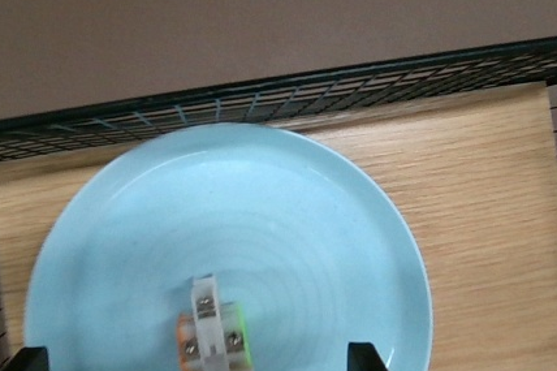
(1) what's the side-to-side gap from the fingers to the plate located at column 320, row 225
Solution: 5.2 cm to the right to line up with the plate located at column 320, row 225.
(2) The plate located at column 320, row 225: how far above or below the gripper axis, as the wrist camera sees it?
Solution: The plate located at column 320, row 225 is 2.6 cm up.
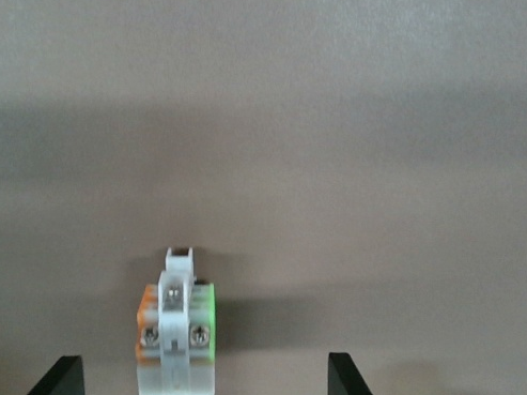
(3) what's the side-to-side gap from the fingers to the red button located at column 175, row 359
Solution: 1.2 cm to the left to line up with the red button located at column 175, row 359.
(4) The red button located at column 175, row 359: how far above or below the gripper axis, as the wrist camera sees it?
Solution: The red button located at column 175, row 359 is 0.5 cm up.
